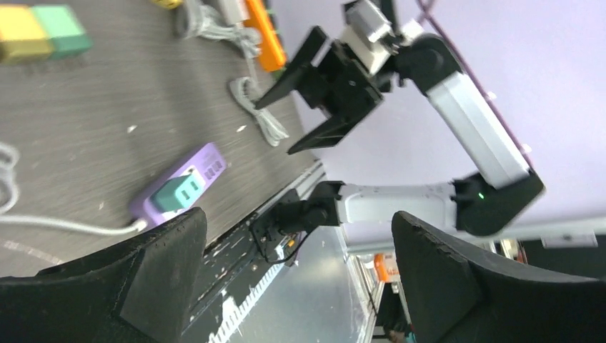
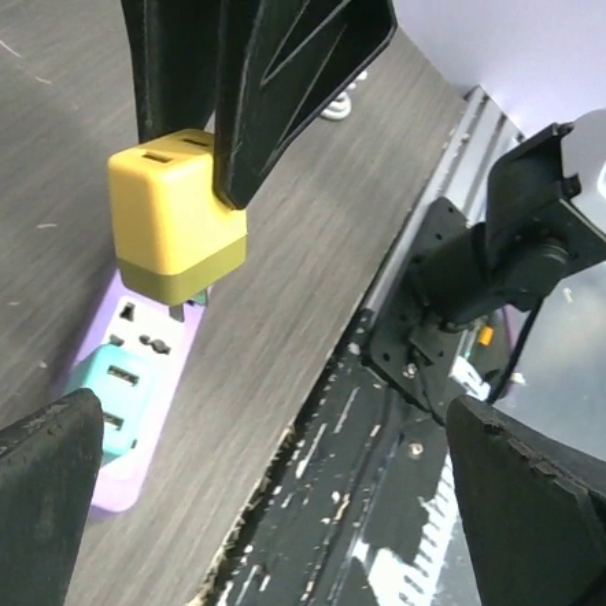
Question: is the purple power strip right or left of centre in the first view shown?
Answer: left

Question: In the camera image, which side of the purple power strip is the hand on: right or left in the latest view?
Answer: right

